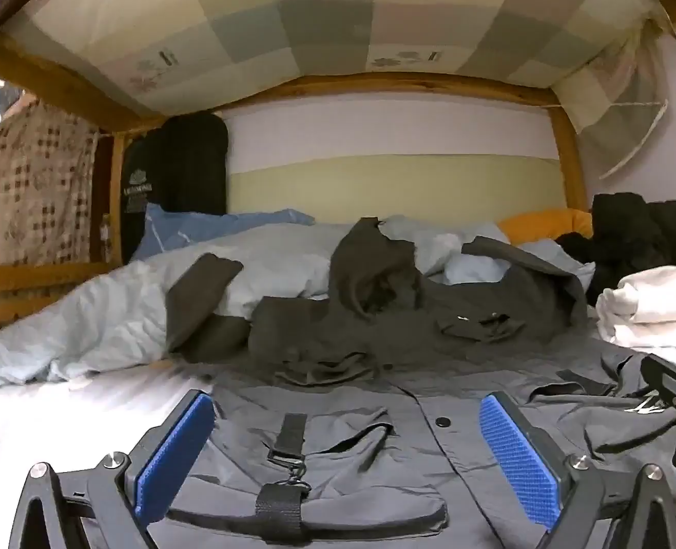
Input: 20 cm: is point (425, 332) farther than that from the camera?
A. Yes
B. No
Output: A.
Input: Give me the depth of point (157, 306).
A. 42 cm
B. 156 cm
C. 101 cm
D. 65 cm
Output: D.
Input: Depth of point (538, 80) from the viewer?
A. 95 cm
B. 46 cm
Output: A.
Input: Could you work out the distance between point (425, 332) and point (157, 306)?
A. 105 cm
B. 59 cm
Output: B.
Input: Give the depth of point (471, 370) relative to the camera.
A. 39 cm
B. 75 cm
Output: A.
